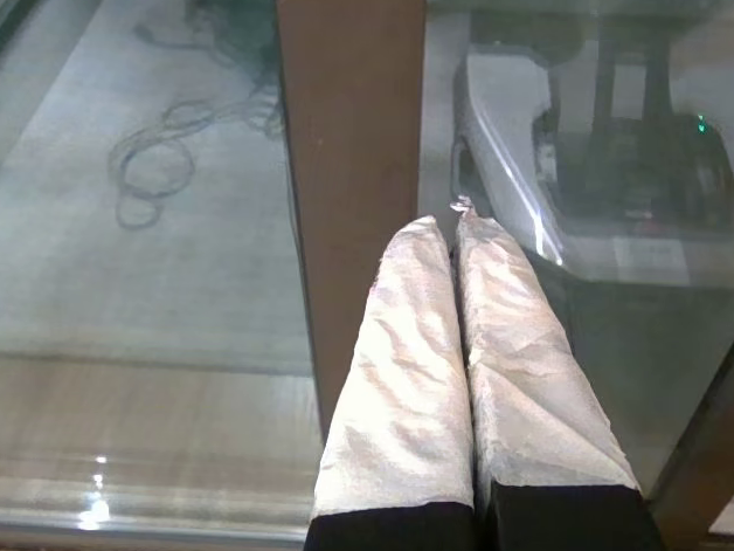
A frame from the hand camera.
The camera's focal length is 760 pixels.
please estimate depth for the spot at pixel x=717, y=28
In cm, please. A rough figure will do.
The spot at pixel x=717, y=28 sits about 45 centimeters away.

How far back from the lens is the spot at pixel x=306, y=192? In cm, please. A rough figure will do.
The depth is 48 centimeters.

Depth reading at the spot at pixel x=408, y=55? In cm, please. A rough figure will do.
Depth: 40 centimeters.

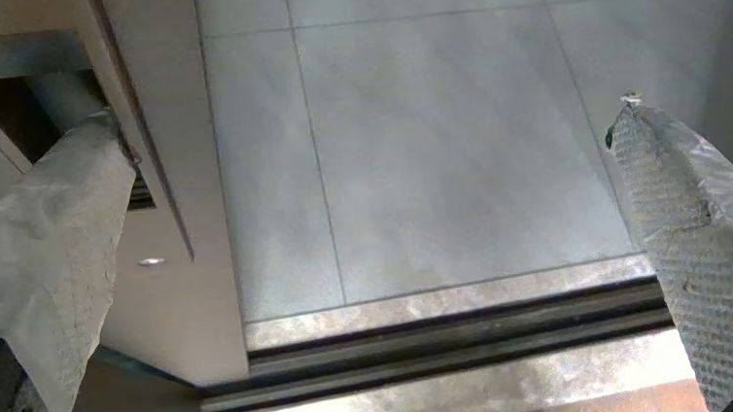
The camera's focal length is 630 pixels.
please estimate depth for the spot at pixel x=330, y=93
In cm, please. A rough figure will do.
The spot at pixel x=330, y=93 sits about 128 centimeters away.

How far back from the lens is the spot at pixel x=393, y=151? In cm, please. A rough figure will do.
The depth is 127 centimeters.

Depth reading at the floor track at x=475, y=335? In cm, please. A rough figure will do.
Depth: 114 centimeters.

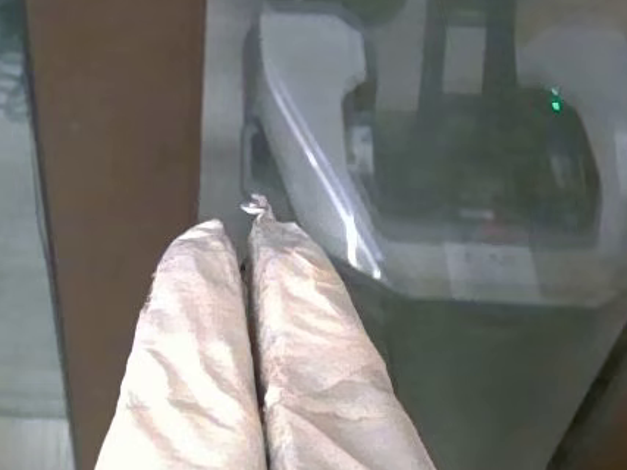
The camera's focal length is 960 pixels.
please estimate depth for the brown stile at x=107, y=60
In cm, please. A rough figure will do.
The brown stile at x=107, y=60 sits about 42 centimeters away.

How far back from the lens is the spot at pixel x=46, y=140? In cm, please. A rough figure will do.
The depth is 45 centimeters.

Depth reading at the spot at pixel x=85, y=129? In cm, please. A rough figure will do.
Depth: 45 centimeters.

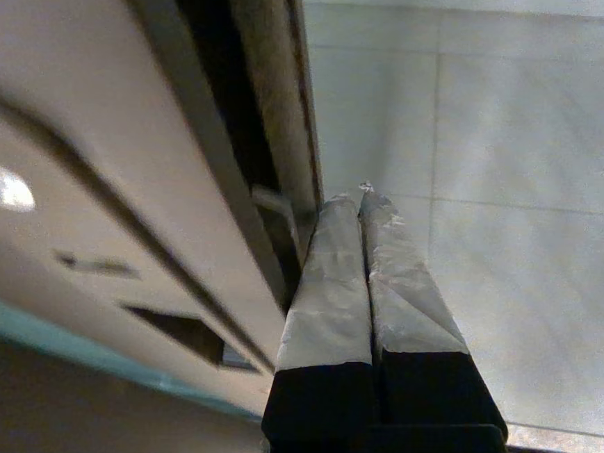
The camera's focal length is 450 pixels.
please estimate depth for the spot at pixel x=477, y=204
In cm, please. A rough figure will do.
The spot at pixel x=477, y=204 sits about 126 centimeters away.

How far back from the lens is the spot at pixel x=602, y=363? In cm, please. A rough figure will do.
The depth is 106 centimeters.

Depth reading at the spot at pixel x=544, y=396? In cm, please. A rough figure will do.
Depth: 104 centimeters.

